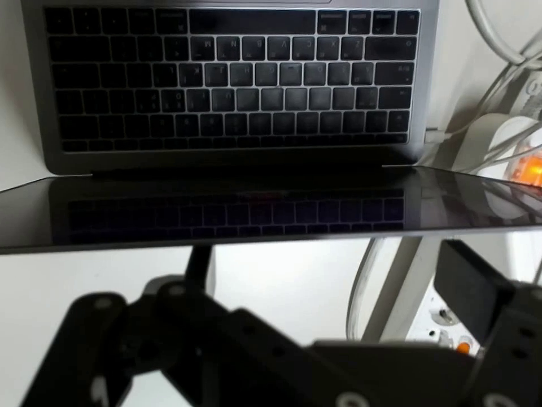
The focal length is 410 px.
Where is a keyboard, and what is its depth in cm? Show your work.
Position in the image: (179, 78)
Opposite edges: (52, 79), (412, 82)
Size in the image = sqrt((412 - 52)^2 + (82 - 79)^2) = 360 px
Actual size: about 27.5 cm
Distance = focal length * actual size / size in the image = 410 * 27.5 / 360 = 31.3 cm
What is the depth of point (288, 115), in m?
0.326
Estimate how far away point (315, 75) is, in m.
0.320
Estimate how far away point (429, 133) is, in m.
0.348
